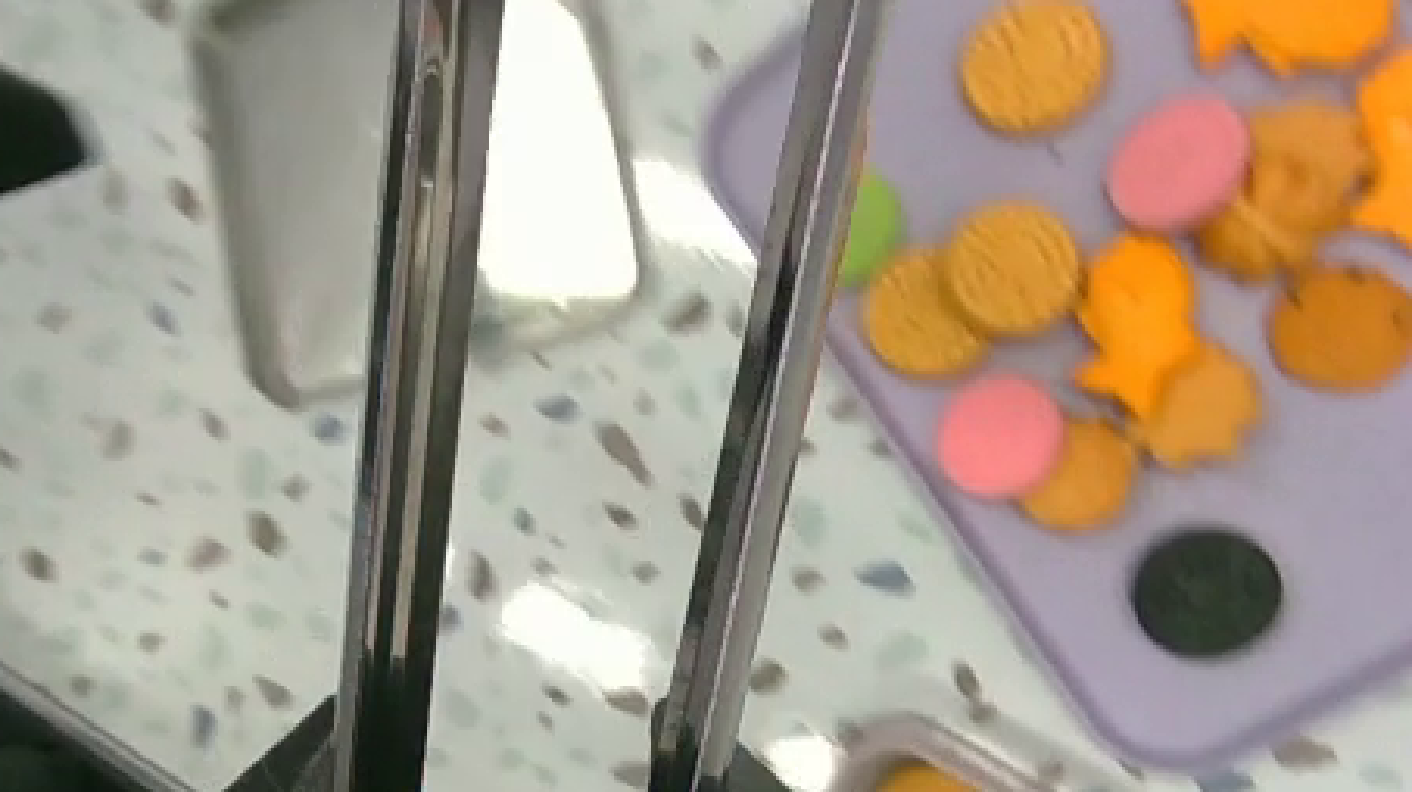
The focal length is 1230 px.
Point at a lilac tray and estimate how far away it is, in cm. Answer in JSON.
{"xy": [1363, 491], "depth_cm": 40.5}
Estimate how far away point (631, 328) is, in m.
0.496
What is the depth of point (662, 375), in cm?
49.3
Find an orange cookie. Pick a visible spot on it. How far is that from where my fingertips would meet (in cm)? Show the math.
Where the fingertips would meet: pixel (514, 728), depth: about 14.9 cm
Orange cookie: pixel (1039, 54), depth: about 42.3 cm
Ahead = object depth - fingertip depth = 42.3 - 14.9 = 27.4 cm
Right of the fingertips: about 18.0 cm
Down from the fingertips: about -20.1 cm
Straight-line distance = sqrt(ahead^2 + right^2 + down^2) = sqrt(27.4^2 + 18.0^2 + (-20.1)^2) = 38.5 cm
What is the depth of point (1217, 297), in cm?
41.7
